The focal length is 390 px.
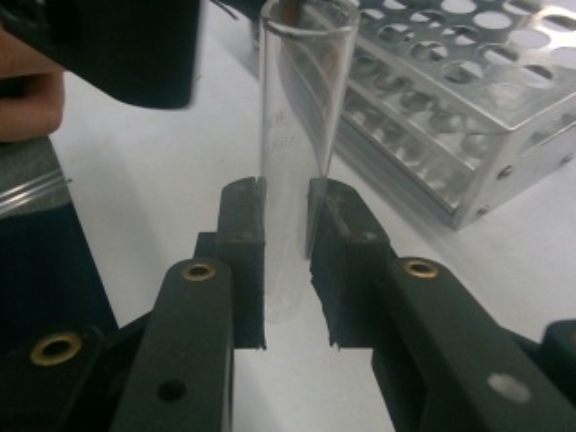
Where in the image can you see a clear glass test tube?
(294, 108)

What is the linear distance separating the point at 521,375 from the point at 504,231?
19.7 centimetres

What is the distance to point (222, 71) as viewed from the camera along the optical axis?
334 mm

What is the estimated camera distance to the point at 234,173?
262 millimetres

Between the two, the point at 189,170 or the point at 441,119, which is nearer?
the point at 441,119

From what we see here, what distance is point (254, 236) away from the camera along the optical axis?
7.7 cm

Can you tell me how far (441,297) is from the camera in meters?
0.067

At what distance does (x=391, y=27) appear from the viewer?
222mm

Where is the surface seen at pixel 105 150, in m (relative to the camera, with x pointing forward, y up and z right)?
(0.281, 0.049, -0.136)

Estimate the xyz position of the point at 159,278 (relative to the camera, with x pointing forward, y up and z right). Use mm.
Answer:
(217, -35, -73)

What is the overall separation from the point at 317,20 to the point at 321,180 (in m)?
0.030

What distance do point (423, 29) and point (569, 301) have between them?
0.517ft

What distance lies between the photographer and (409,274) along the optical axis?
0.238ft

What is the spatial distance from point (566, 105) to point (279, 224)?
16.7cm

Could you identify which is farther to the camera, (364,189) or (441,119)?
(364,189)

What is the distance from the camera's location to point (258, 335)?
0.267ft

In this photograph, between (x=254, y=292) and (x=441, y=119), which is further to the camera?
(x=441, y=119)

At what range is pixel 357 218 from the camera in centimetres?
8.5
